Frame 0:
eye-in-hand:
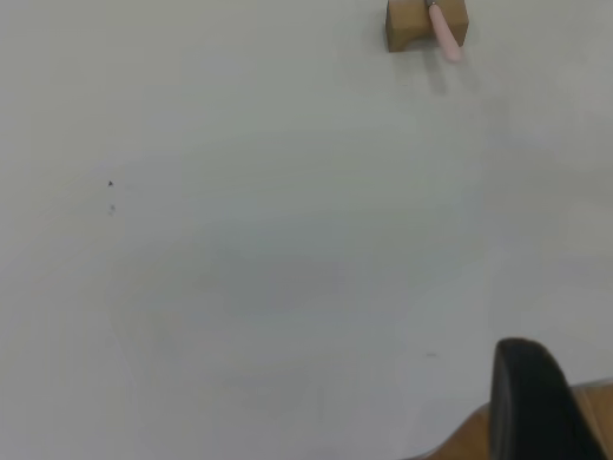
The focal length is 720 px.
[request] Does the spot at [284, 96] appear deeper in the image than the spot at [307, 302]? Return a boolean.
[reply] true
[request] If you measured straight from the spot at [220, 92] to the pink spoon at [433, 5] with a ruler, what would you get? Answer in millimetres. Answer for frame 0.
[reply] roughly 181 millimeters
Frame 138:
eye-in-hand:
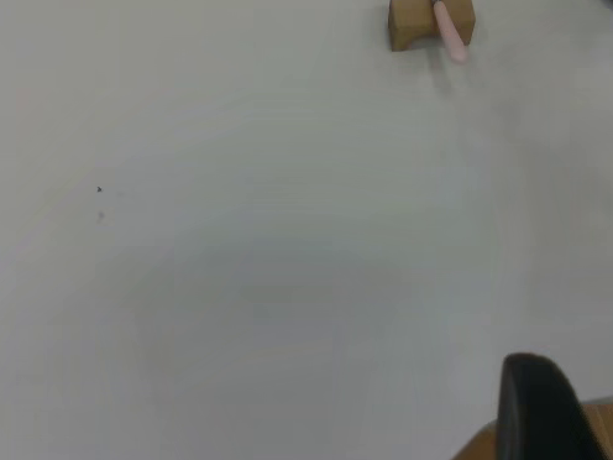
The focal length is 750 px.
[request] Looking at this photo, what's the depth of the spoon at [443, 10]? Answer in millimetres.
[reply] roughly 558 millimeters
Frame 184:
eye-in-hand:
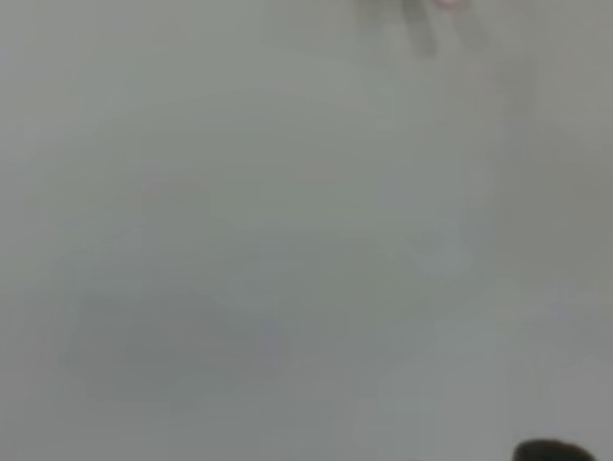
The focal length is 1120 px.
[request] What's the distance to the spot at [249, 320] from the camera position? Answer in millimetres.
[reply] roughly 508 millimeters
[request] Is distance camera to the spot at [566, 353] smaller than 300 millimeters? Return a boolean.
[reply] false
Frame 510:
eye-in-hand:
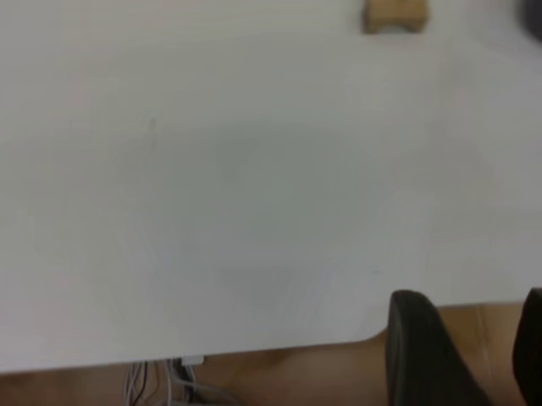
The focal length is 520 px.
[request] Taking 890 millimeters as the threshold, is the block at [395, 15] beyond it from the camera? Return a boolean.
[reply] false
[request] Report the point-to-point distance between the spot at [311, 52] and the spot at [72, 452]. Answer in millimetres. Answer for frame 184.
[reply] roughly 235 millimeters
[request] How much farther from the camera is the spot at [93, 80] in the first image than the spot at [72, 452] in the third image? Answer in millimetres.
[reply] 109 millimeters
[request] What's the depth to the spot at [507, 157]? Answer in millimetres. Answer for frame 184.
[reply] roughly 551 millimeters
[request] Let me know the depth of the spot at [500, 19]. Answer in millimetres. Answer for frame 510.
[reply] roughly 561 millimeters
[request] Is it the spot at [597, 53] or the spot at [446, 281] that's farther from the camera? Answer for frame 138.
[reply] the spot at [597, 53]
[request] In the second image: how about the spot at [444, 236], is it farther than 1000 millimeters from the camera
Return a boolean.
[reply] false
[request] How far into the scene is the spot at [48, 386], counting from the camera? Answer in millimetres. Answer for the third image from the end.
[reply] roughly 483 millimeters
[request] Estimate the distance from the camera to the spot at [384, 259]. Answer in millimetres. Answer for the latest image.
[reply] roughly 490 millimeters
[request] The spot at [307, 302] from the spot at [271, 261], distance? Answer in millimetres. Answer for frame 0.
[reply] roughly 39 millimeters
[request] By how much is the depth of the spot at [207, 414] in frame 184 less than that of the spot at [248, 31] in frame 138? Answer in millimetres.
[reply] 117 millimeters
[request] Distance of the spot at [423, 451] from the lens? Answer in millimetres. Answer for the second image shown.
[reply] roughly 454 millimeters
